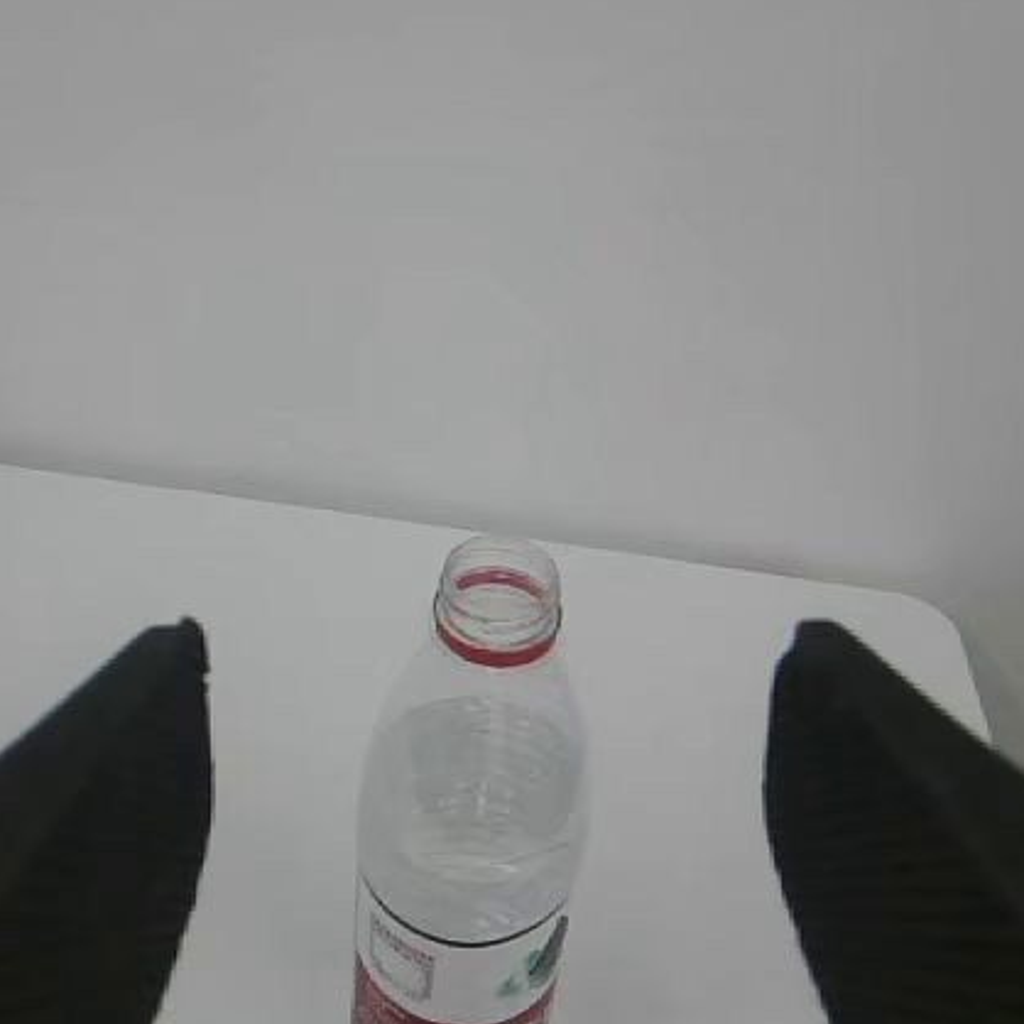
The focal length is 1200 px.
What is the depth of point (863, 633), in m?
0.611
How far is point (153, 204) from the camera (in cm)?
57.4
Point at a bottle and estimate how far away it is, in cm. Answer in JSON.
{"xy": [476, 765], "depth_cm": 30.2}
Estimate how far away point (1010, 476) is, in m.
0.595
